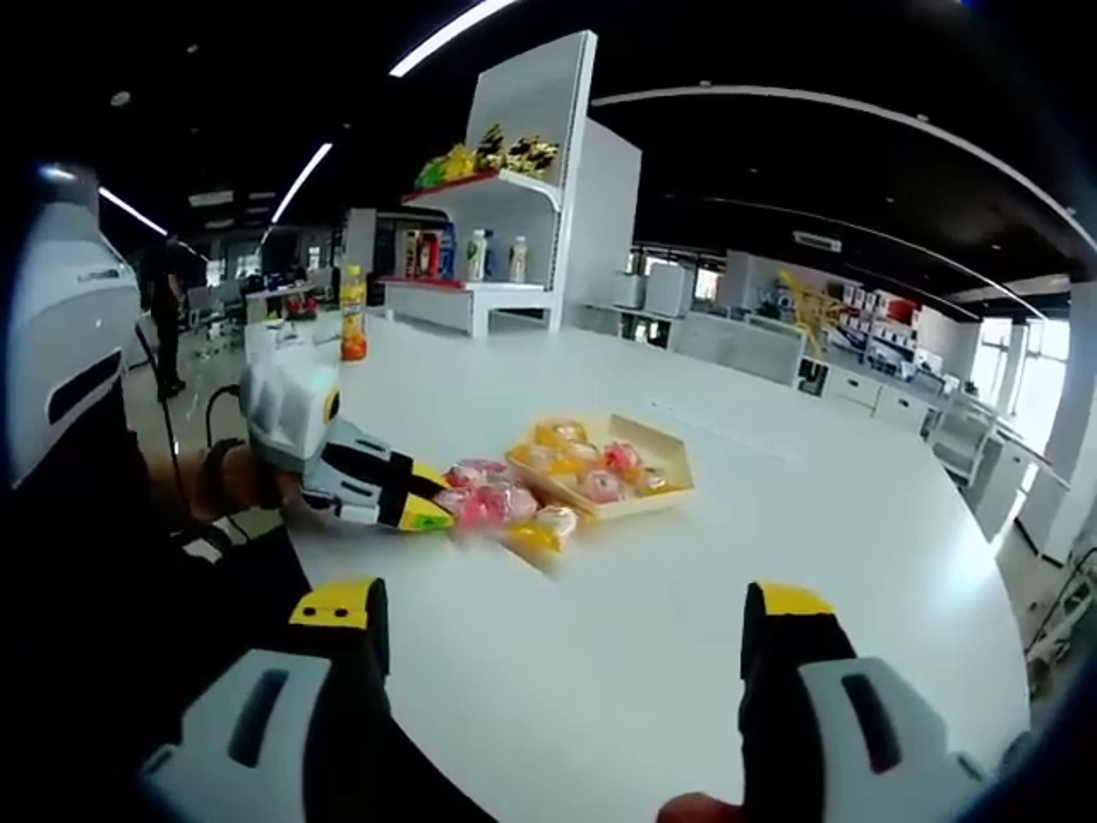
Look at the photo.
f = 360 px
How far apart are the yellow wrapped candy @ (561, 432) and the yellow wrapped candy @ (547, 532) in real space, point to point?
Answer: 16.8 centimetres
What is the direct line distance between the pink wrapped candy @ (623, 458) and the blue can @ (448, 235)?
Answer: 120.1 centimetres
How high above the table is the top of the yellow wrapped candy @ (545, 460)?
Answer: 4.4 centimetres
